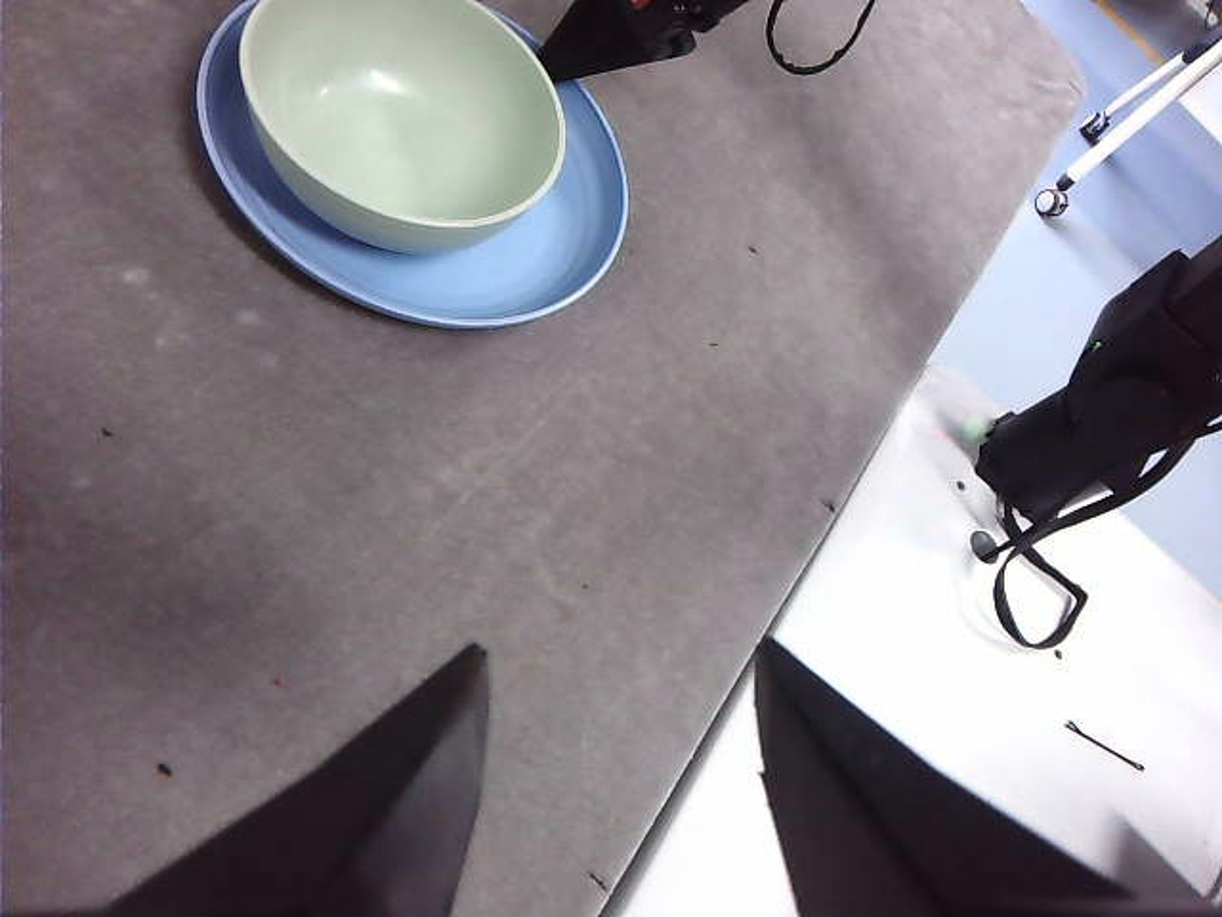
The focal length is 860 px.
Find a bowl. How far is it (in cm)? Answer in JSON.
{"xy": [405, 115], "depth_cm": 43.6}
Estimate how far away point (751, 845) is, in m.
0.37
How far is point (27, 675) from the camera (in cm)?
27.9
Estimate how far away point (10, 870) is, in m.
0.26
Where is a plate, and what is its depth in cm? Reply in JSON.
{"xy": [527, 272], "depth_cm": 43.1}
